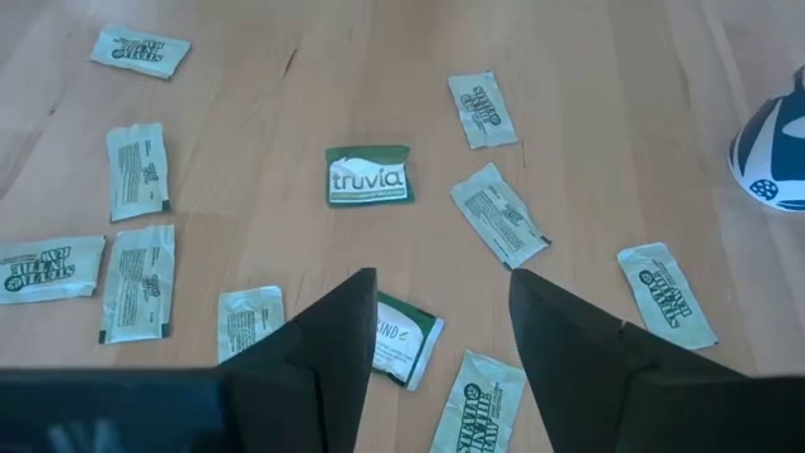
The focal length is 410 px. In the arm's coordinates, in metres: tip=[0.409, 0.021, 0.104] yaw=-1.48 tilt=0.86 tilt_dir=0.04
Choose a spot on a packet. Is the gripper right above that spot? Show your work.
Packet: at (405, 340)
Where the gripper would land: (408, 365)
Error right in the image ≈ -0.002 m
Error up in the image ≈ 0.012 m
Image right, in the arm's axes = (cos(yaw), sin(yaw)) = (cos(-1.48), sin(-1.48)) = (0.091, -0.996)
Image up, in the arm's axes = (-sin(yaw), cos(yaw)) = (0.996, 0.091)
Move = error right × image right + error up × image up = -0.002 × (0.091, -0.996) + 0.012 × (0.996, 0.091) = (0.012, 0.003) m
New position = tip + move = (0.409, 0.021) + (0.012, 0.003) = (0.421, 0.024) m
Distance to move = √(0.012² + 0.003²) = 0.012 m
Lined up (within 0.02 m)? 0.012 < 0.02, so yes
